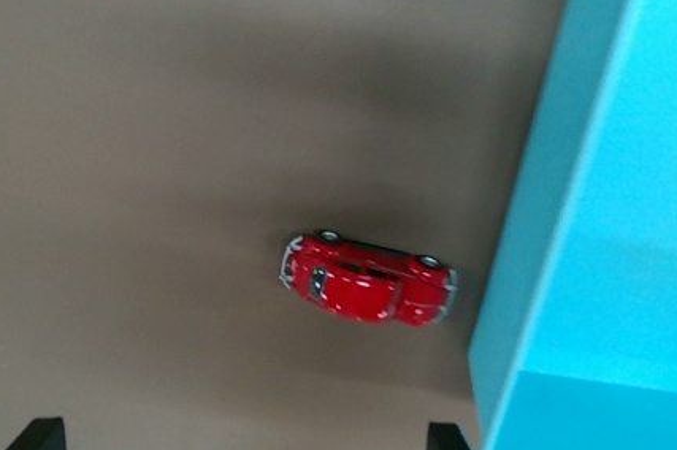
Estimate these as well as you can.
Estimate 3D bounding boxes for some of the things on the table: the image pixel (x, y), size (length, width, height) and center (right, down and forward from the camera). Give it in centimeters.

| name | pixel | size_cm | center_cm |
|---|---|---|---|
| red toy car | [351, 279] | [10.8, 3.6, 5.4] | [1.8, 3.1, 39.9] |

